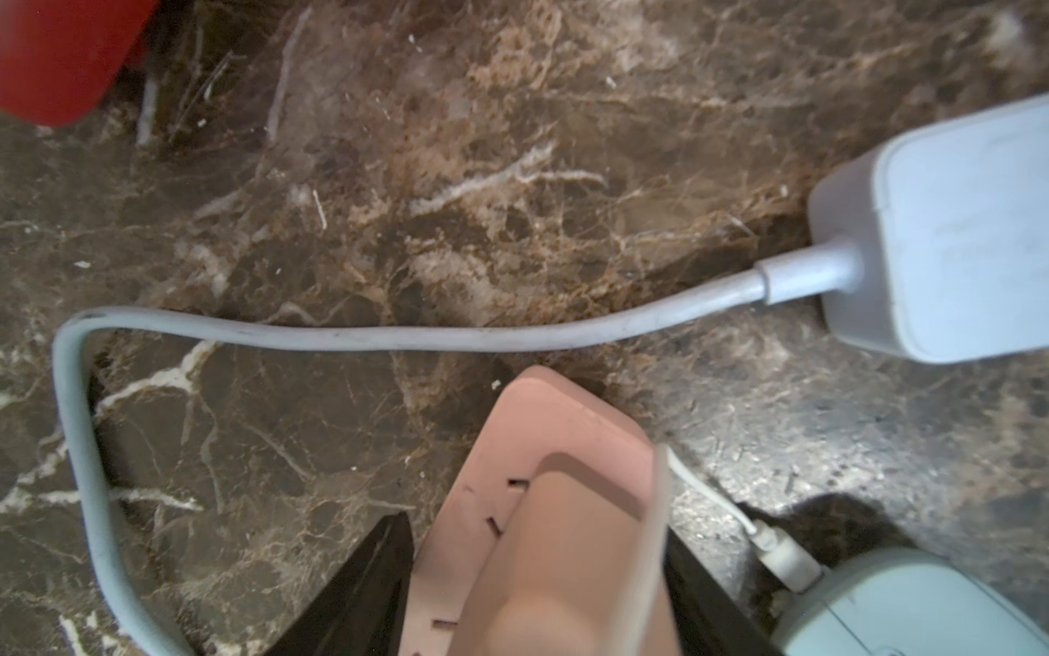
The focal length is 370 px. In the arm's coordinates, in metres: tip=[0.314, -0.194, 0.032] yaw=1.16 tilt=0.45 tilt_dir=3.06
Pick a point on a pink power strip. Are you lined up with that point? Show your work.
Pink power strip: at (546, 443)
Where the gripper would land: (519, 536)
Error right in the picture ~ 0.007 m
Error up in the picture ~ 0.025 m
Picture right, in the arm's axes = (cos(yaw), sin(yaw)) = (cos(1.16), sin(1.16)) = (0.399, 0.917)
Picture up, in the arm's axes = (-sin(yaw), cos(yaw)) = (-0.917, 0.399)
Move = error right * picture right + error up * picture up = 0.007 * (0.399, 0.917) + 0.025 * (-0.917, 0.399) = (-0.020, 0.016) m
Goal = tip + move = (0.314, -0.194) + (-0.020, 0.016) = (0.294, -0.178) m
Length of the move = sqrt((-0.020)**2 + 0.016**2) = 0.026 m
Lined up (within 0.02 m)? 0.026 >= 0.02, so no
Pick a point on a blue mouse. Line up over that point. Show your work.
Blue mouse: at (909, 607)
Where the gripper would land: (519, 536)
Error right in the picture ~ 0.089 m
Error up in the picture ~ -0.009 m
Picture right, in the arm's axes = (cos(yaw), sin(yaw)) = (cos(1.16), sin(1.16)) = (0.399, 0.917)
Picture up, in the arm's axes = (-sin(yaw), cos(yaw)) = (-0.917, 0.399)
Move = error right * picture right + error up * picture up = 0.089 * (0.399, 0.917) + (-0.009) * (-0.917, 0.399) = (0.044, 0.078) m
Goal = tip + move = (0.314, -0.194) + (0.044, 0.078) = (0.358, -0.116) m
Length of the move = sqrt(0.044**2 + 0.078**2) = 0.090 m
Lined up before moving (within 0.02 m)? 0.090 >= 0.02, so no
